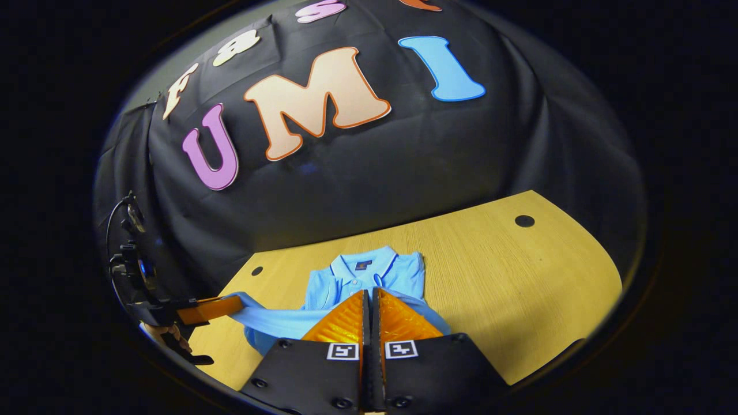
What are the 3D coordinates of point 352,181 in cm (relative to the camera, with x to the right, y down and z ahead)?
(-4.4, -8.9, 47.1)

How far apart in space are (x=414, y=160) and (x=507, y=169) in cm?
31.7

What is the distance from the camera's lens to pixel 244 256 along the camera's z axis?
0.623 metres

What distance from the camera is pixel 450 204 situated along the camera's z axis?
0.505 meters

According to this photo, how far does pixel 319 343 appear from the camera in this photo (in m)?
0.062

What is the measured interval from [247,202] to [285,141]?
0.251m

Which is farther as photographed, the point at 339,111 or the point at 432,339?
the point at 339,111

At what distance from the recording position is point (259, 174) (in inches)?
17.72

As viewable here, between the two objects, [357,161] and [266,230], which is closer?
[357,161]

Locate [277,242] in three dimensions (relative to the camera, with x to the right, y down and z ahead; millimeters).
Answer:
(-329, 125, 588)

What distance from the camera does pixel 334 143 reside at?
0.419 metres

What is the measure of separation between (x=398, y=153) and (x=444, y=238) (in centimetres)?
26.4

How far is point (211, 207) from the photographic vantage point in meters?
0.478

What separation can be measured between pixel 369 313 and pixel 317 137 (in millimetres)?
438

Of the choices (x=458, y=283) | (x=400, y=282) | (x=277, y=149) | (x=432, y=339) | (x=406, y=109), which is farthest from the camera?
(x=277, y=149)

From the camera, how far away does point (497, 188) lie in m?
0.478

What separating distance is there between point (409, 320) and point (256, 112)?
57.7 centimetres

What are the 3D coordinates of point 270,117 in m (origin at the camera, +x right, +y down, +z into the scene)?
(-0.263, -0.285, 0.374)

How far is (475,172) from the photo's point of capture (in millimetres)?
450

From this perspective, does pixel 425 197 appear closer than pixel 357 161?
No

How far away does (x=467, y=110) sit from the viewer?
1.191 ft

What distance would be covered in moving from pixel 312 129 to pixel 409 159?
25.9 cm

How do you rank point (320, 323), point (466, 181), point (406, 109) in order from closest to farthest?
1. point (320, 323)
2. point (406, 109)
3. point (466, 181)
